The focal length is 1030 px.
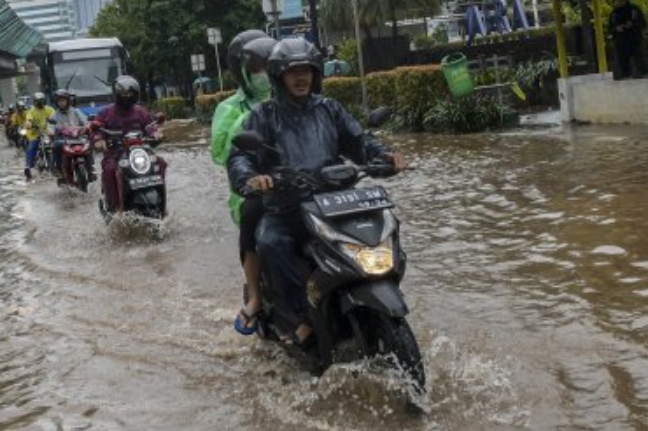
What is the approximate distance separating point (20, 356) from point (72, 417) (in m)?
1.34

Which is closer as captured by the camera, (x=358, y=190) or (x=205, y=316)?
(x=358, y=190)

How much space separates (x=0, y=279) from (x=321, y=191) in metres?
4.67

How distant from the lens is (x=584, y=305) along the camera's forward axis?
5842 mm

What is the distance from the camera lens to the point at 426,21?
48.7 metres

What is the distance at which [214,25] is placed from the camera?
4489cm

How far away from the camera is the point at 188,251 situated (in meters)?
8.98

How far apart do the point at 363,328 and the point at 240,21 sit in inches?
1615

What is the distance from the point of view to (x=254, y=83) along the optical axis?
612cm

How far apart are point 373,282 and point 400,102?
1552 cm

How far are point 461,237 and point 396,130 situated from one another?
11.5 metres

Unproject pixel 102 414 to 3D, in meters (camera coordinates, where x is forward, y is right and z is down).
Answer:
(4.73, -1.01, 0.91)

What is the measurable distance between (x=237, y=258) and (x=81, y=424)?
12.6 feet

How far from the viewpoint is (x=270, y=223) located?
4.88m

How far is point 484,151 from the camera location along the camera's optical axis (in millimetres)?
14459

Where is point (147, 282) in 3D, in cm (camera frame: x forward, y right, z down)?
(772, -133, 51)

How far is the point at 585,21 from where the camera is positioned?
67.0 ft

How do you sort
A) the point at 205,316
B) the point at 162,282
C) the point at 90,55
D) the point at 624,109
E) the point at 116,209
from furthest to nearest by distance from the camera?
the point at 90,55
the point at 624,109
the point at 116,209
the point at 162,282
the point at 205,316

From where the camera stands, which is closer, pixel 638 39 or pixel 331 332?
pixel 331 332

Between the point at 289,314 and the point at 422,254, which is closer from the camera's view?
the point at 289,314

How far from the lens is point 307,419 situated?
440 centimetres

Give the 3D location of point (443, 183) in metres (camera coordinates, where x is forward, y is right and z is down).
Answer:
(11.56, 1.32, -0.37)

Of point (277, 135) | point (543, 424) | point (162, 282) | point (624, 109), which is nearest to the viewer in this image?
point (543, 424)
